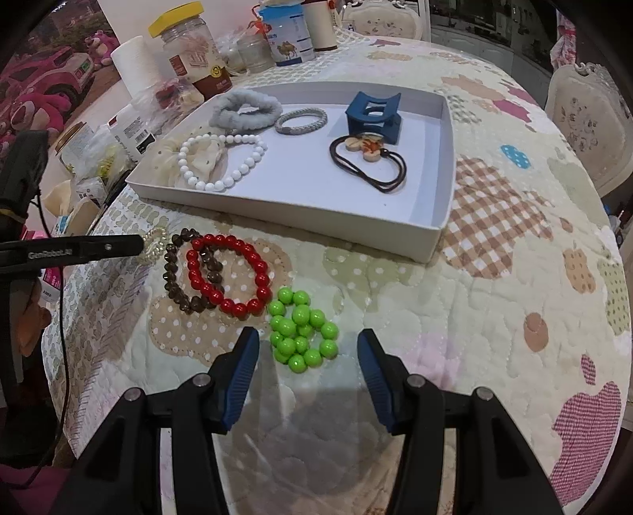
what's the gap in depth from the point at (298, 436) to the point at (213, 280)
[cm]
5.1 cm
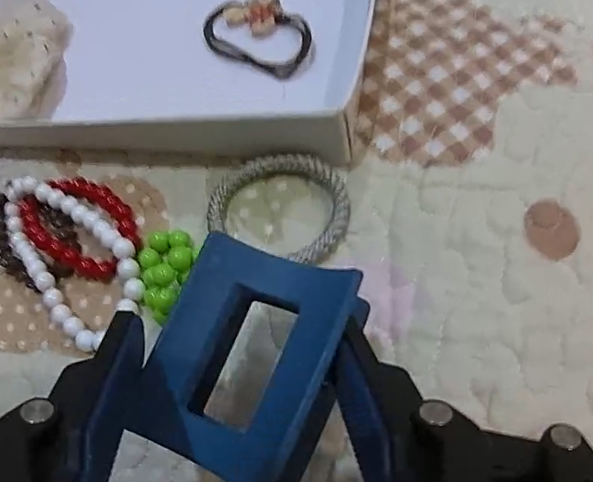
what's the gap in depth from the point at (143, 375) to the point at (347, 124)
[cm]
6.2 cm
